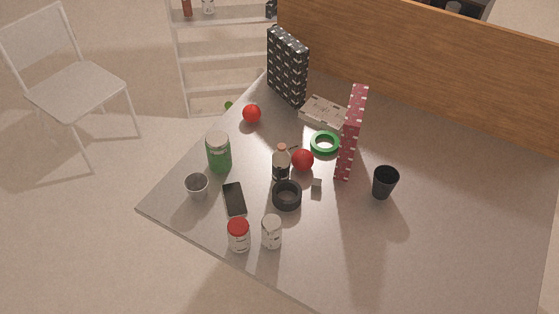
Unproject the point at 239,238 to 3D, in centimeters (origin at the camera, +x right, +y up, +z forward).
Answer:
(-12.1, -24.7, 127.3)

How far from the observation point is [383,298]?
1.263 m

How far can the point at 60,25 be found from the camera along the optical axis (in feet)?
7.872

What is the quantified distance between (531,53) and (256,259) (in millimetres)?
1136

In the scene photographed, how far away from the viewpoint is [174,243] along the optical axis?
233.5 cm

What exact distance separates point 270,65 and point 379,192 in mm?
712

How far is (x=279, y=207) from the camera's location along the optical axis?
4.744 feet

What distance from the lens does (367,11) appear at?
161.3cm

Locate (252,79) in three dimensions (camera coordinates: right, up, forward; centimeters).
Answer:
(-17.9, 52.4, 285.0)

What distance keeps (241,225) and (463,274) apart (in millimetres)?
709

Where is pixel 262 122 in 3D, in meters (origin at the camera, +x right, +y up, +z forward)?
(-0.068, 0.141, 1.725)

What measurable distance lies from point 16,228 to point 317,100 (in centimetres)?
186.2

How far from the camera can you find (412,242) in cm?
138.6

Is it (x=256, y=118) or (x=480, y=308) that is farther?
(x=256, y=118)

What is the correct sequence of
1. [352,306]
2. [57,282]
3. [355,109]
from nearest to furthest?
[352,306] < [355,109] < [57,282]

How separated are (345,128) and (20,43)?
1.917 metres

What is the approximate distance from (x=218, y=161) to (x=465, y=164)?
36.42 inches

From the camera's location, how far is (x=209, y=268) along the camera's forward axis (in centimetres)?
224.3

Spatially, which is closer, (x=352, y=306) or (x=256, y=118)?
(x=352, y=306)

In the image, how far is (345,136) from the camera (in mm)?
1362

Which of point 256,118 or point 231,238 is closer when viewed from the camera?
point 231,238

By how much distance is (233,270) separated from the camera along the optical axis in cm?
223.9

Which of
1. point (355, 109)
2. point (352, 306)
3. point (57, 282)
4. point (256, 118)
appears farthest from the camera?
point (57, 282)
